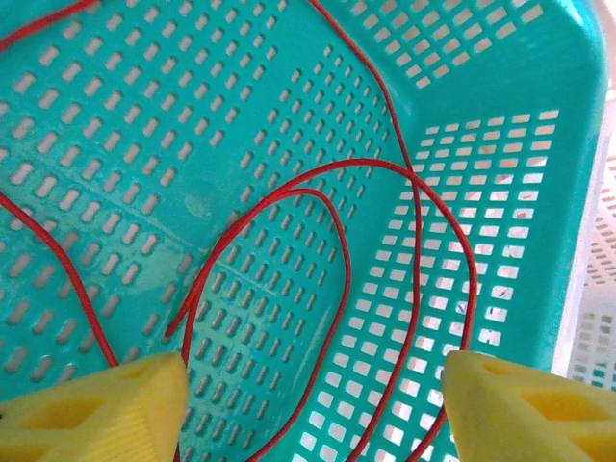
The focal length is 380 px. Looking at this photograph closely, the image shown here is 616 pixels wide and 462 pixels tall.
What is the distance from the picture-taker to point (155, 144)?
168 mm

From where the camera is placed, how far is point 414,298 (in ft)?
0.615

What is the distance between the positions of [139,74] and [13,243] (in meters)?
0.086

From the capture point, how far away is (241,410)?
185 millimetres

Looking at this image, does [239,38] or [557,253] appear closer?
[557,253]

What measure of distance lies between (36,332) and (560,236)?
220 millimetres

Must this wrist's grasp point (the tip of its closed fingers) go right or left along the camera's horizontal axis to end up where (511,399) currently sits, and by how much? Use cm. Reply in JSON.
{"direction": "right", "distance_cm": 3.5}

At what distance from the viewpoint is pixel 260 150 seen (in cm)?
19.6

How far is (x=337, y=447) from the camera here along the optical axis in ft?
0.573

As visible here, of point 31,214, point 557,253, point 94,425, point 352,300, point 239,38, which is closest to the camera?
point 94,425

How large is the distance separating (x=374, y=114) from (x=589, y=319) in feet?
0.985

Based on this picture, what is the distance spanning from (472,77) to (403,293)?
0.460 feet

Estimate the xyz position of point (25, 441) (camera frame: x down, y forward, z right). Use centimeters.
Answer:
(3.3, 6.0, -4.5)

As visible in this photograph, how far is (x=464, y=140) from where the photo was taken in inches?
8.98

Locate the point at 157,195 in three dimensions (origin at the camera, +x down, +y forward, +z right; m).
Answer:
(-0.015, 0.168, -0.067)

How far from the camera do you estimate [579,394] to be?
0.070 metres

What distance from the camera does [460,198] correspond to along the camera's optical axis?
0.684 ft

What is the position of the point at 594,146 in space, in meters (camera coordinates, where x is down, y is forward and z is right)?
(-0.042, 0.186, 0.142)

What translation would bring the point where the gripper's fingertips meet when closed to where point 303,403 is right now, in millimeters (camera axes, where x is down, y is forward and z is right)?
(55, 101, -4)

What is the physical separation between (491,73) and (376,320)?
16.0 cm

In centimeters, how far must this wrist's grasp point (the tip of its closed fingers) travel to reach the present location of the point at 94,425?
4.8

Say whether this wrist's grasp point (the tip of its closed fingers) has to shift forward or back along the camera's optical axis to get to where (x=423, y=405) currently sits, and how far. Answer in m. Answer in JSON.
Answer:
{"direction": "forward", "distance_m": 0.068}

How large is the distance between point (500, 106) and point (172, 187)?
0.189m

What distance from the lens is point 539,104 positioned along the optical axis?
206 millimetres

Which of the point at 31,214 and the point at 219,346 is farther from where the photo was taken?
the point at 219,346

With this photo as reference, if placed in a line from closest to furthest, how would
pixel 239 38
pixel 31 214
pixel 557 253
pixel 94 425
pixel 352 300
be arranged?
pixel 94 425 < pixel 31 214 < pixel 557 253 < pixel 239 38 < pixel 352 300
